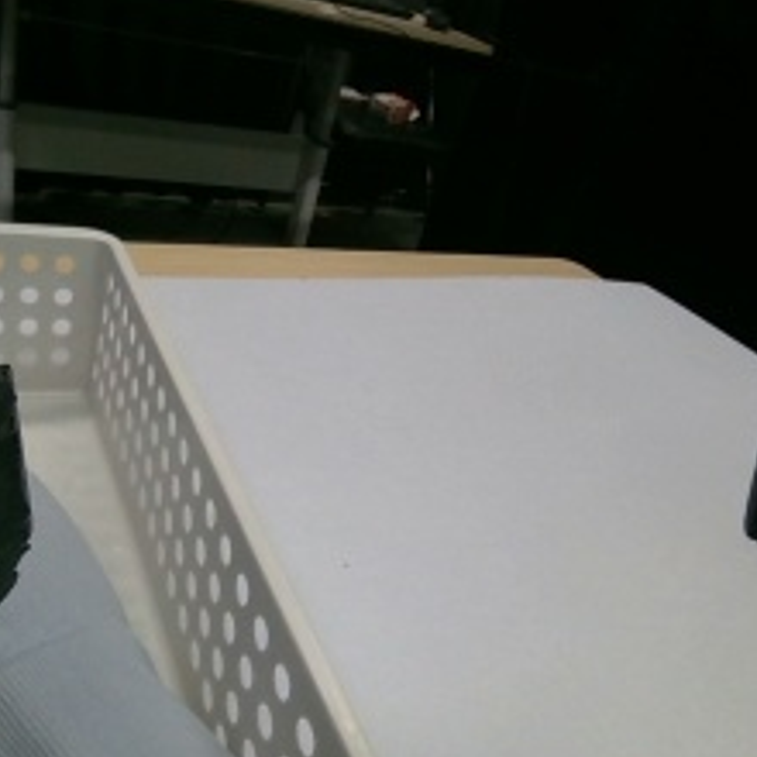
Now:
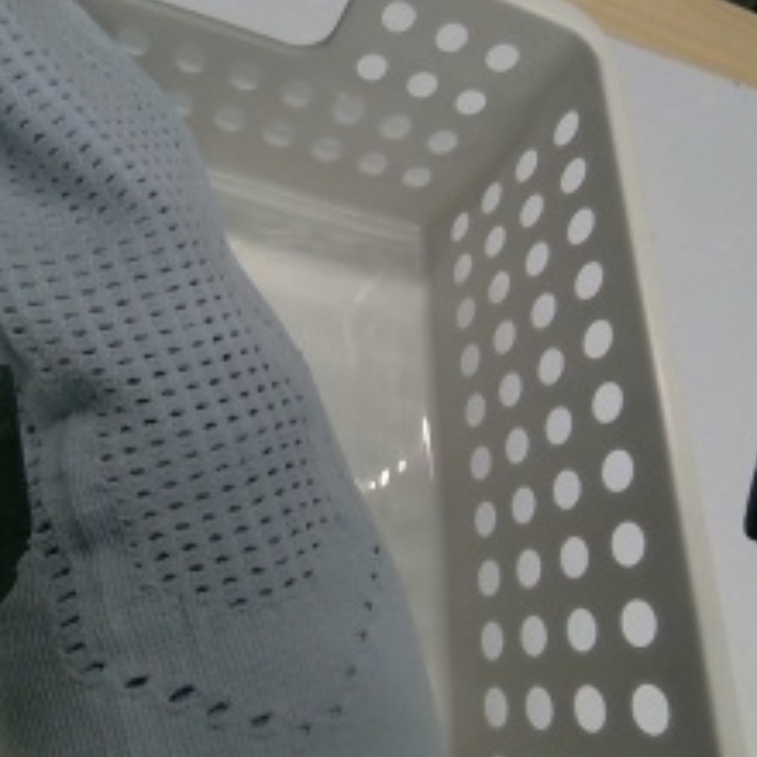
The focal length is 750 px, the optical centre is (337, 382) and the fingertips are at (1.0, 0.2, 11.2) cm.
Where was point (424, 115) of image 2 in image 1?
[41, 313]
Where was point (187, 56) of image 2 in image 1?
out of view
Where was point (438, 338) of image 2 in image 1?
[107, 447]
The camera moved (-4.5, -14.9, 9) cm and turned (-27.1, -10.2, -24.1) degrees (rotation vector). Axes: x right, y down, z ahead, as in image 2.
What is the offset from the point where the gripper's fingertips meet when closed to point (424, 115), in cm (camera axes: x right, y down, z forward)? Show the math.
Same point in image 1: (41, 313)
Lens distortion: small
Without the rotation = (41, 313) rotated by (27.1, 10.2, 24.1) degrees = (284, -183)
Disparity in y = -183 - 115 = -298 px
Pixels from centre = -183 - 382 = -565 px
Depth = (focal length * move down - pixels from centre * move ahead) / disparity = (750 * (-14.9) - (-565) * 9) / (-298) = (-11175 - (-5085)) / (-298) = -6090 / (-298) = 20.4 cm
Right of the camera = (x - centre x) * depth / focal length = (424 - 337) * 20.4 / 750 = 2.4 cm
Down from the camera = (y - centre y) * depth / focal length = (115 - 382) * 20.4 / 750 = -7.3 cm
Offset = (right, down, depth) - fingertips = (2.4, -7.3, 20.4) - (1.0, 0.2, 11.2) = (1.4, -7.5, 9.2) cm
Between the fingers? no
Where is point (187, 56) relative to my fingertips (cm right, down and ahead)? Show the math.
Same point in image 1: out of view, so can't triangulate
Estimated depth: about 18.8 cm
Right of the camera = (x - centre x) * depth / focal length = (187 - 337) * 18.8 / 750 = -3.8 cm
Down from the camera = (y - centre y) * depth / focal length = (56 - 382) * 18.8 / 750 = -8.2 cm
Offset = (right, down, depth) - fingertips = (-3.8, -8.2, 18.8) - (1.0, 0.2, 11.2) = (-4.8, -8.4, 7.6) cm
Between the fingers? no
